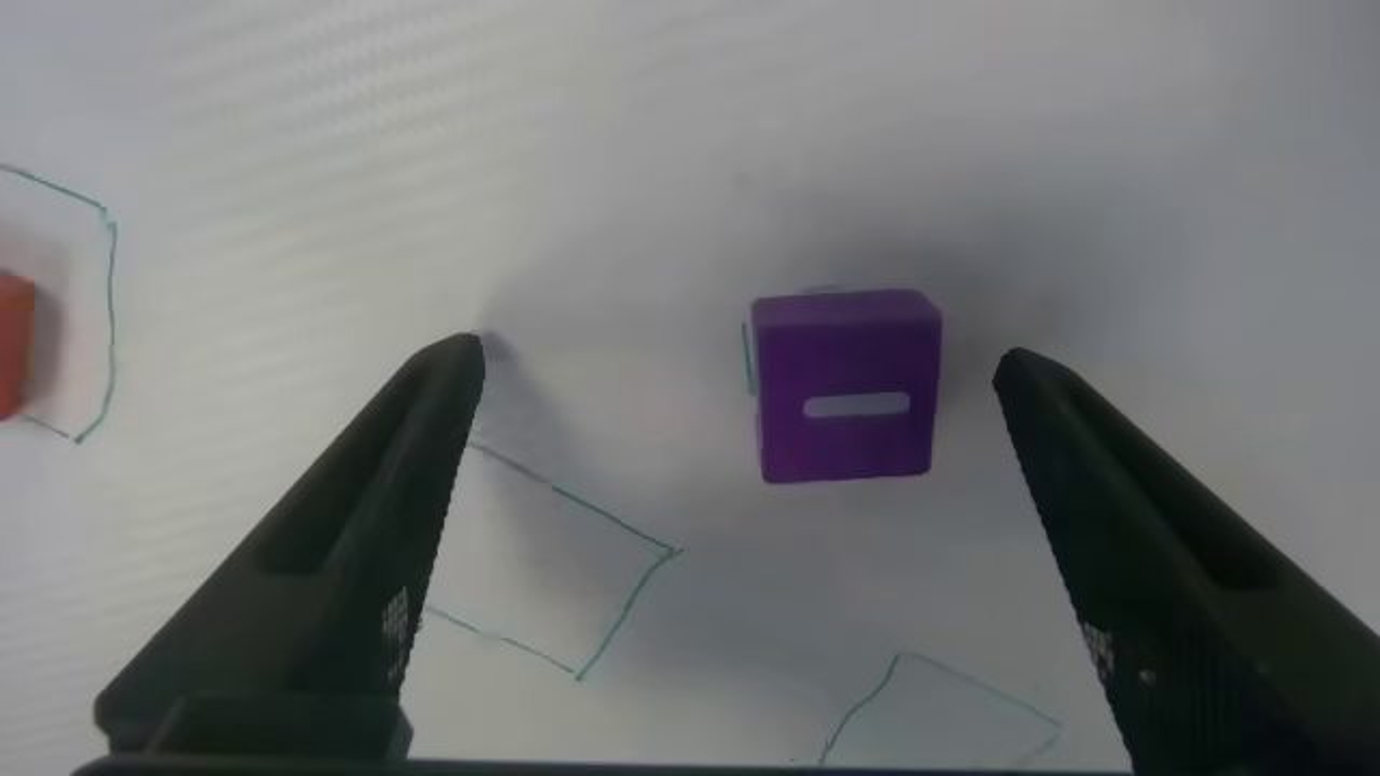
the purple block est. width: 0.03 m
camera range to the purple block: 0.11 m
